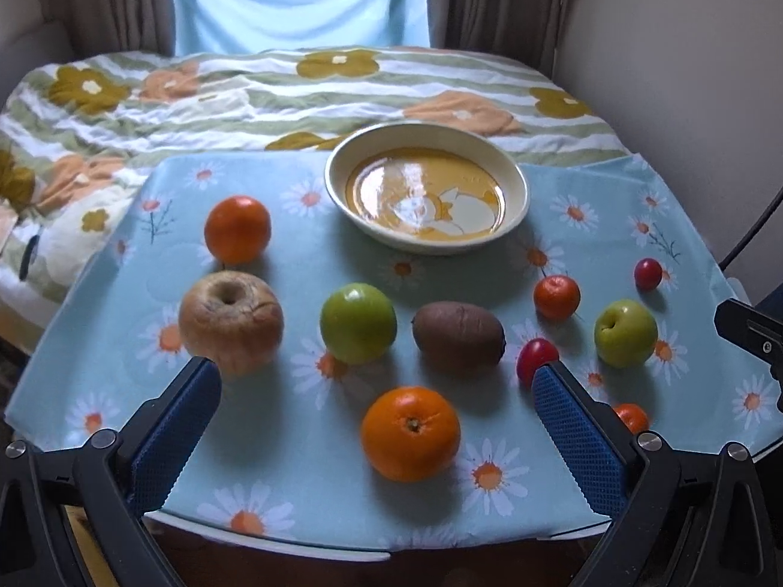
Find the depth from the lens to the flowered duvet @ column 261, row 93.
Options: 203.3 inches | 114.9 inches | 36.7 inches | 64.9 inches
36.7 inches
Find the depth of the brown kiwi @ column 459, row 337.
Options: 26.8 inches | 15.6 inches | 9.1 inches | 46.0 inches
9.1 inches
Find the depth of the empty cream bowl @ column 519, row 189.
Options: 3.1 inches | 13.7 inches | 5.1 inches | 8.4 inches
13.7 inches
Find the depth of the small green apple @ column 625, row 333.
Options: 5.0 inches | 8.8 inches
8.8 inches
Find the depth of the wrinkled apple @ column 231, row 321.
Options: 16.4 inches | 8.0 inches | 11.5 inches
8.0 inches
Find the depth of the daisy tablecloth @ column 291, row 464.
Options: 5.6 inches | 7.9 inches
7.9 inches
